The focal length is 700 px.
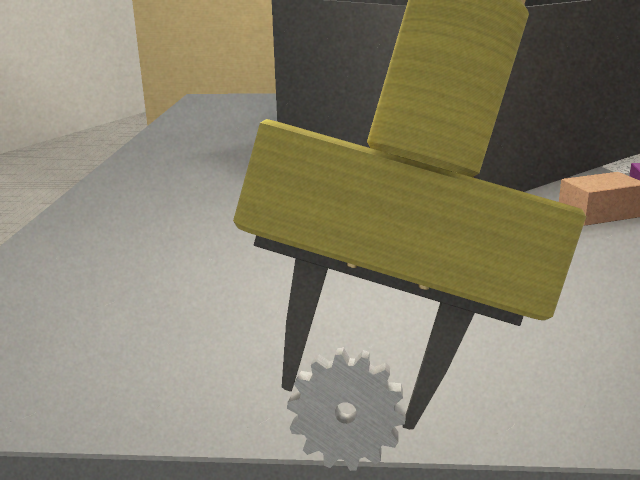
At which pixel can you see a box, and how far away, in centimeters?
(603, 196), 75.1 centimeters

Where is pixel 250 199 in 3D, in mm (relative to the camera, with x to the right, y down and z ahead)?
(-32, -19, 318)

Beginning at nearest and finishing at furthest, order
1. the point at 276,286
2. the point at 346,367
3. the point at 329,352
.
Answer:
the point at 346,367 → the point at 329,352 → the point at 276,286

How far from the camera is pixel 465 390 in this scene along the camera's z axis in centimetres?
48.6

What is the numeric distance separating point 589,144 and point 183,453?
0.71m

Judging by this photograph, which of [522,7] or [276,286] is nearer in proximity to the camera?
[522,7]

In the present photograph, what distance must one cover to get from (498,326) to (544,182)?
1.234 feet

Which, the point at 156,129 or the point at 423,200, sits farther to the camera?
the point at 156,129

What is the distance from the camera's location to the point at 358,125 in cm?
93.2

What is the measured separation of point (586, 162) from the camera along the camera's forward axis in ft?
3.04

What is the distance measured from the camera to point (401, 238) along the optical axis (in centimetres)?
31.0

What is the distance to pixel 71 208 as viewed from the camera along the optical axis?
847 mm

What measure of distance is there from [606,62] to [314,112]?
1.293 feet

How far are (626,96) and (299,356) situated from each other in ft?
2.55

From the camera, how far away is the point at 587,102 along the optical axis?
887 millimetres

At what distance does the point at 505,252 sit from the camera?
1.002 feet

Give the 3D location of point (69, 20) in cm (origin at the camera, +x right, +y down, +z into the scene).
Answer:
(-129.1, -113.1, 358.3)

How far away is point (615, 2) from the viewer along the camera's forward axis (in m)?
0.86
